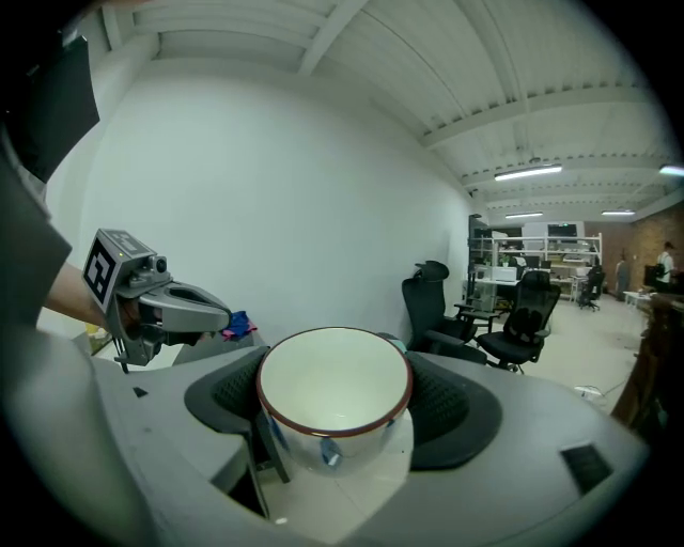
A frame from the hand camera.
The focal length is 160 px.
Comparing the spot at 255,252 with the spot at 387,244, the object at greater depth is the spot at 387,244.
Comparing the spot at 440,234 with the spot at 455,295, the object at greater depth is the spot at 455,295.
Comparing the spot at 482,285 with the spot at 229,338, the object at greater depth is the spot at 482,285.
The distance between the camera and the spot at 274,177 comes out to 2.8 feet.
In the real scene, the spot at 255,252 and the spot at 482,285 are separated by 12.6 feet, point to point.
